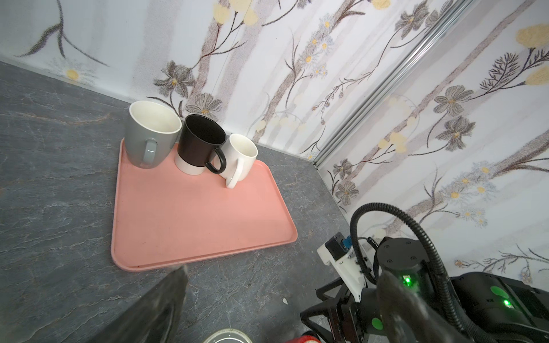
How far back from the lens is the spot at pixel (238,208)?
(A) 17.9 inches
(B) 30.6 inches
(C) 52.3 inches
A
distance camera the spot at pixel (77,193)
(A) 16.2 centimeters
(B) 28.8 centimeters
B
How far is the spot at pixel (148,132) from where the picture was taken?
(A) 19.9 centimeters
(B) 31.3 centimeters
B
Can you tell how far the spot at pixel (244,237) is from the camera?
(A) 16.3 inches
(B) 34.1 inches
A
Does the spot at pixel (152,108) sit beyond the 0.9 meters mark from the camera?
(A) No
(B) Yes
A
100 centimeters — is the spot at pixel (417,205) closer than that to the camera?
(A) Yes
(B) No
A
